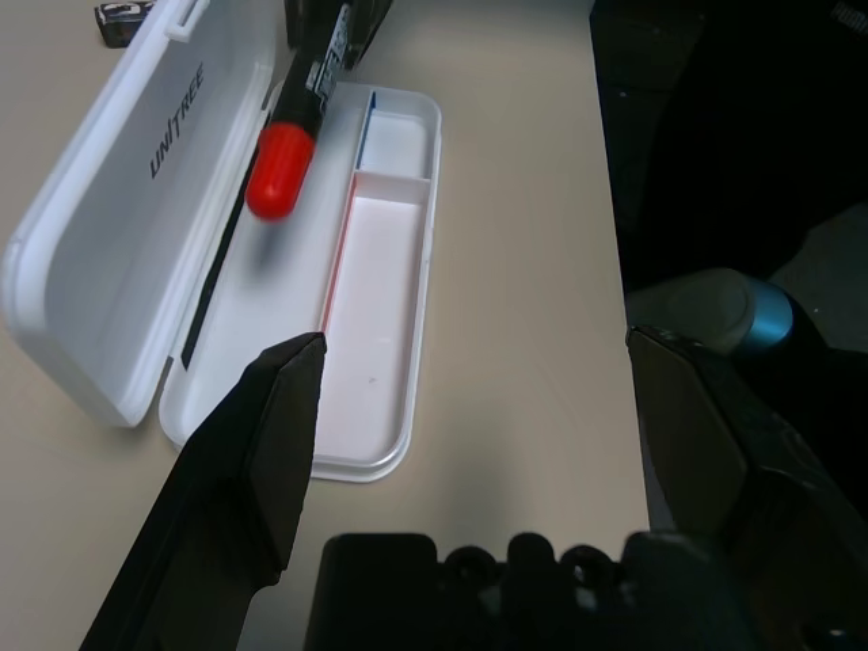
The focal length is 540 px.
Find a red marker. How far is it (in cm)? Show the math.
Position in the image: (288, 141)
Edges: (277, 102), (322, 117)
Apparent size = √((322 - 277)² + (117 - 102)²) = 47 px
Actual size ≈ 1.7 cm
Depth = focal length × actual size / apparent size = 540 × 1.7 / 47 = 19.5 cm
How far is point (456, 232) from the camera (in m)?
0.256
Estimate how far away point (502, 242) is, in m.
0.256
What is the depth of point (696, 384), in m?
0.093
